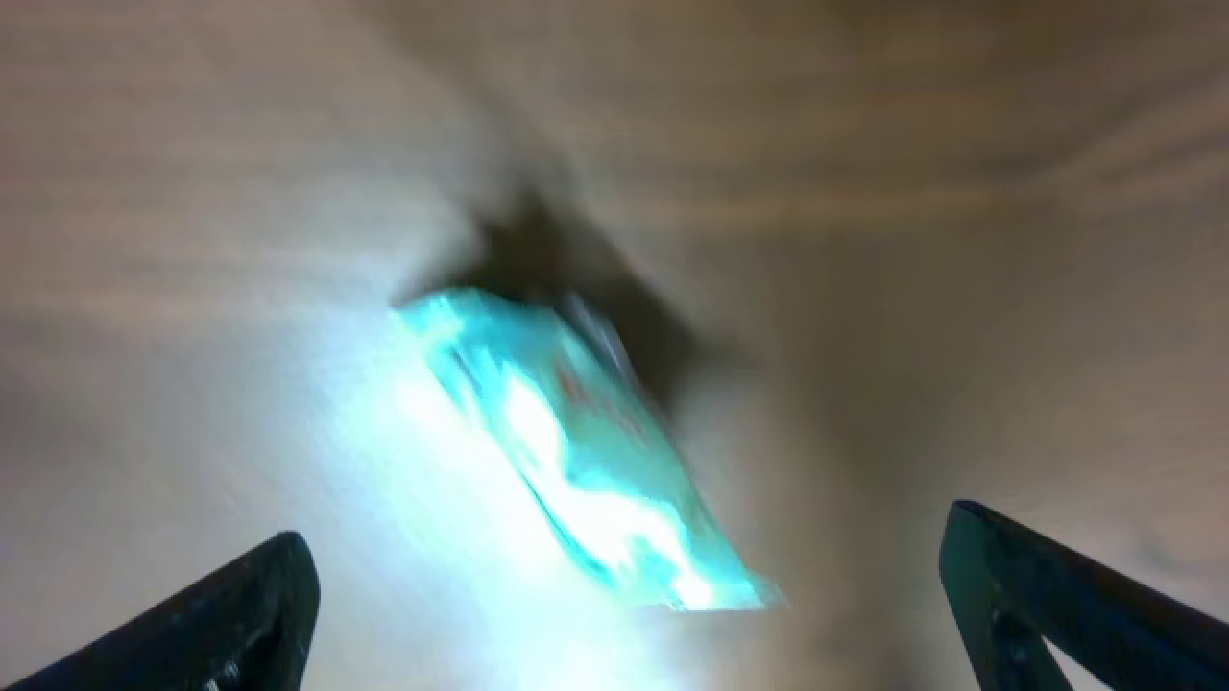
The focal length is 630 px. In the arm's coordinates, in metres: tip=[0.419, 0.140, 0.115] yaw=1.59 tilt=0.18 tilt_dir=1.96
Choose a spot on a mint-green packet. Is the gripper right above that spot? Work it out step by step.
Mint-green packet: at (552, 423)
Going straight down, the gripper lands at: (550, 316)
Offset right in the picture ≈ -0.003 m
Offset up in the picture ≈ -0.012 m
Picture right, in the arm's axes = (cos(yaw), sin(yaw)) = (cos(1.59), sin(1.59)) = (-0.019, 1.000)
Picture up, in the arm's axes = (-sin(yaw), cos(yaw)) = (-1.000, -0.019)
Move = offset right × picture right + offset up × picture up = -0.003 × (-0.019, 1.000) + (-0.012) × (-1.000, -0.019) = (0.012, -0.003) m
Goal = tip + move = (0.419, 0.140) + (0.012, -0.003) = (0.431, 0.137) m
Distance to move = √(0.012² + (-0.003)²) = 0.012 m
Lined up (within 0.02 m)? 0.012 < 0.02, so yes
